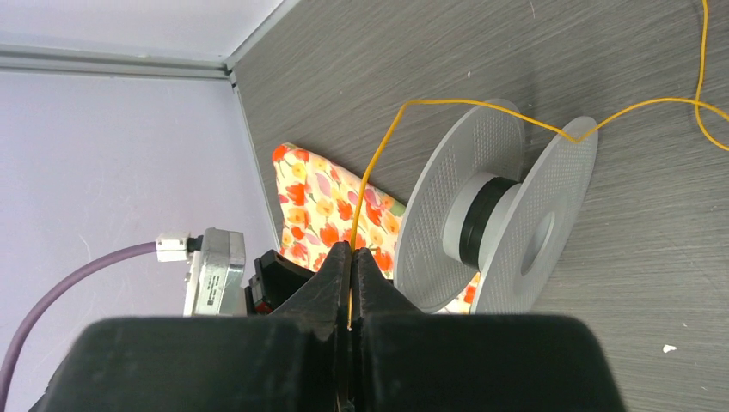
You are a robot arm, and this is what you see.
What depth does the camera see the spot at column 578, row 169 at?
About 27.9 centimeters.
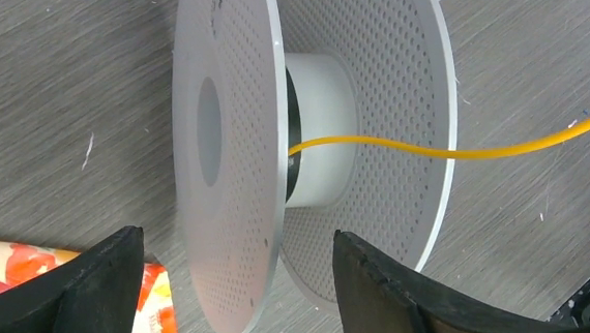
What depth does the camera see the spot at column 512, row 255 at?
About 45.2 centimeters.
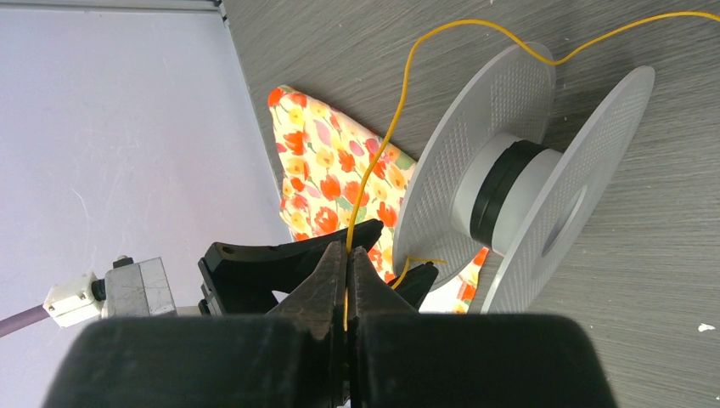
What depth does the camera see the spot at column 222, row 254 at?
About 22.1 centimeters.
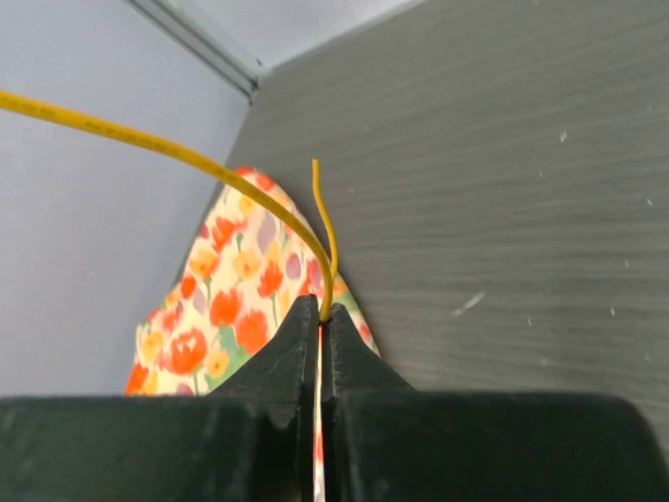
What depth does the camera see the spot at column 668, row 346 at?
About 22.6 centimeters.
